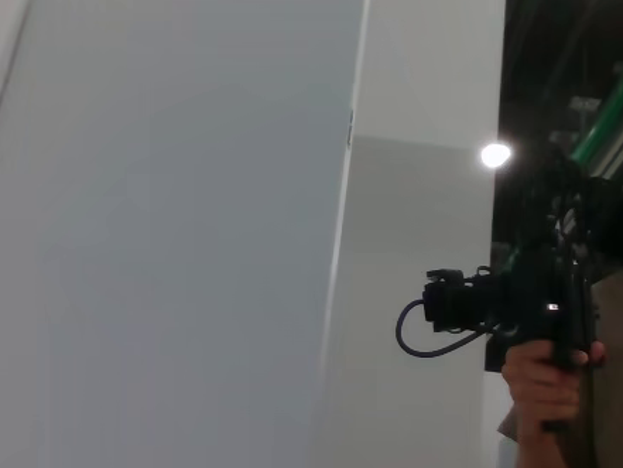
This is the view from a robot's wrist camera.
* **the surface at <428, 23> depth (from camera):** 2.14 m
* **the surface at <466, 450> depth (from camera):** 1.73 m
* **the surface at <454, 135> depth (from camera):** 2.02 m
* **the surface at <438, 201> depth (from camera):** 1.95 m
* **the surface at <451, 225> depth (from camera):** 1.93 m
* **the surface at <401, 178> depth (from camera):** 1.97 m
* **range the surface at <428, 23> to the surface at <438, 201>:** 0.49 m
* **the surface at <451, 225> ↔ the surface at <466, 450> distance:** 0.50 m
